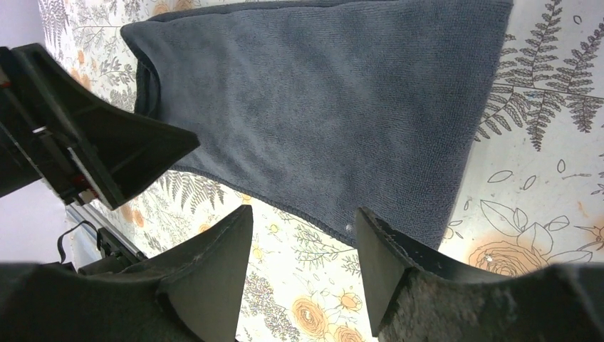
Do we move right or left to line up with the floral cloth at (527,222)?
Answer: right
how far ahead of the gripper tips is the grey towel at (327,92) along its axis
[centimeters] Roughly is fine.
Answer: ~10 cm
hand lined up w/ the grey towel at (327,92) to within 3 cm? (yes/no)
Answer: yes
